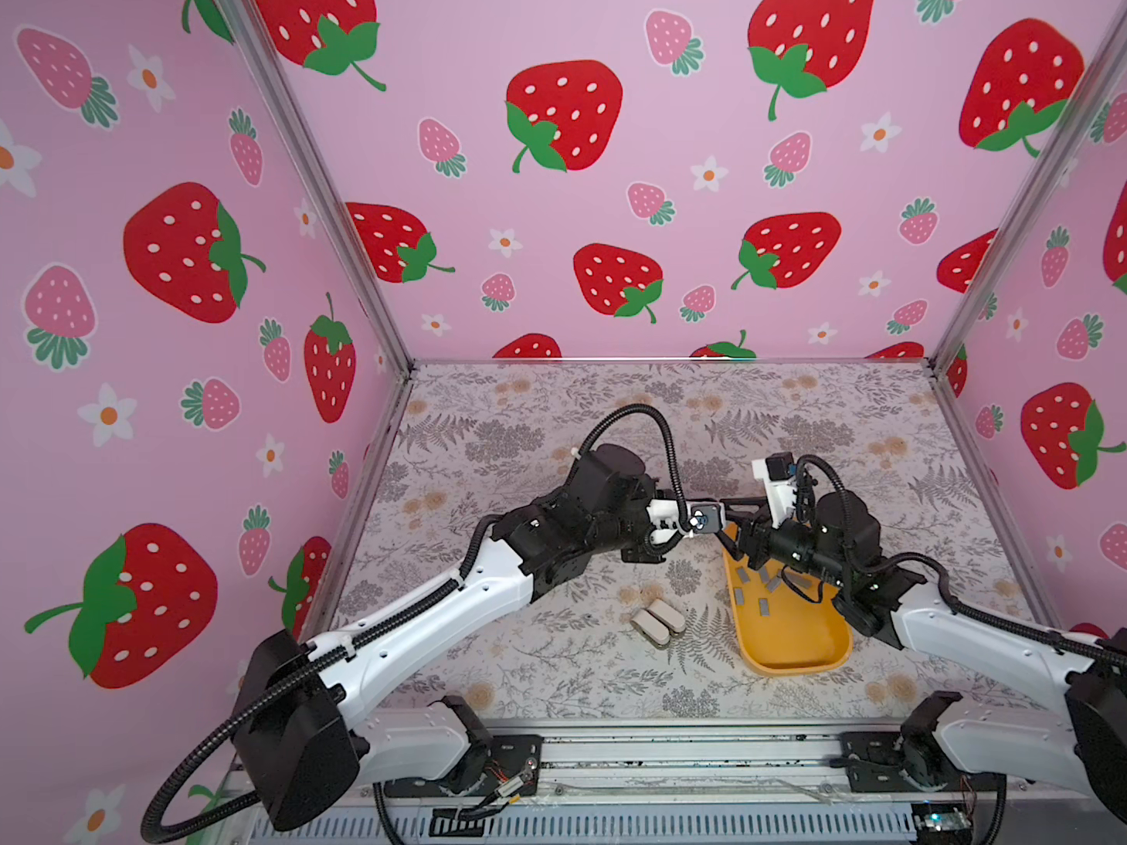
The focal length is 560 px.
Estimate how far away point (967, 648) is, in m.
0.542
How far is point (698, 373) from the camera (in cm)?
122.3
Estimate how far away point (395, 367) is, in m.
1.245
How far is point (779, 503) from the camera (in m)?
0.728
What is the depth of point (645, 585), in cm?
92.5
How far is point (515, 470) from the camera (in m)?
1.067
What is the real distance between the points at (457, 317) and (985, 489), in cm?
110.7
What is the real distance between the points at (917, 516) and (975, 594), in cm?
15.2
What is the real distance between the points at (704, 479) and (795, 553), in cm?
35.8
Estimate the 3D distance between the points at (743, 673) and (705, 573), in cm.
16.4
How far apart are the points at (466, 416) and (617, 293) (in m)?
0.395
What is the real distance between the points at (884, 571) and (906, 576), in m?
0.026
